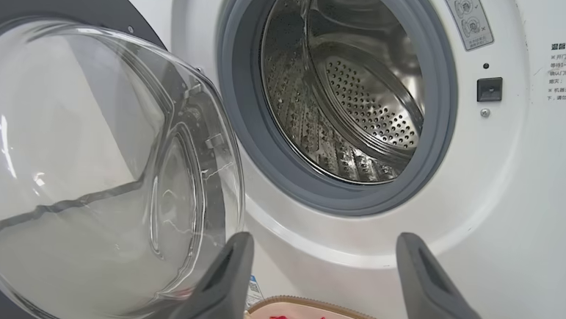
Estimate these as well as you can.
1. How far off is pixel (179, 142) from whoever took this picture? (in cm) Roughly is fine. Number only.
37
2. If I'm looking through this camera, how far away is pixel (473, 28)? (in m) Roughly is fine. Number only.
0.31
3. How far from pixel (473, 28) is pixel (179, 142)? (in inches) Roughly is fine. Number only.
11
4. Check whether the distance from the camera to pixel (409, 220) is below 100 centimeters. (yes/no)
yes
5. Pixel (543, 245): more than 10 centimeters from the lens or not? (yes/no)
yes
